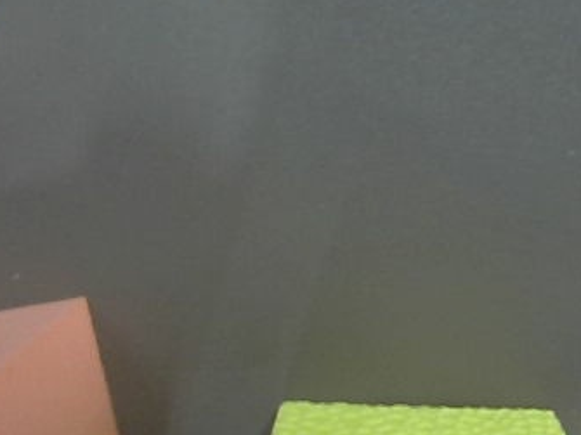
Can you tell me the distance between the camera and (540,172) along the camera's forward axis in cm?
16.6

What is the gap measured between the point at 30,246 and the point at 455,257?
0.092 m

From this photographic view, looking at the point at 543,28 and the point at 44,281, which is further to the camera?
the point at 44,281

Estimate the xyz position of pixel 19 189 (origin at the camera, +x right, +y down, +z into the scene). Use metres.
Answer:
(-0.058, -0.006, 0.178)

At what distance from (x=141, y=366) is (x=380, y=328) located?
0.175 feet

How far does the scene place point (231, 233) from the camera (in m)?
0.175

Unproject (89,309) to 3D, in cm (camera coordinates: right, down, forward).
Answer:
(-4.3, 2.0, 18.2)

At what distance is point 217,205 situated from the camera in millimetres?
174

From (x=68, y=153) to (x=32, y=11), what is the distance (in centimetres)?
3.1

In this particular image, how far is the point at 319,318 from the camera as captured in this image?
0.177 meters

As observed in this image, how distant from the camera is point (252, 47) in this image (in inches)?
6.56

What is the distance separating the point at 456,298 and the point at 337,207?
0.033 metres

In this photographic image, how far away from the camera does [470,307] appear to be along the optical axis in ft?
0.568

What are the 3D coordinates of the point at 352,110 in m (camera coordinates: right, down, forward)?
(0.013, -0.023, 0.167)

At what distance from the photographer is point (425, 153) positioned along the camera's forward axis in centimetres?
16.7

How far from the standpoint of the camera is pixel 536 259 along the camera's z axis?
170 mm

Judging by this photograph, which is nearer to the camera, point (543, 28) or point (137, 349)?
point (543, 28)

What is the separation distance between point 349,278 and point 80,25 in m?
0.078

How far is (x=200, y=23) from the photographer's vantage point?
6.56 inches
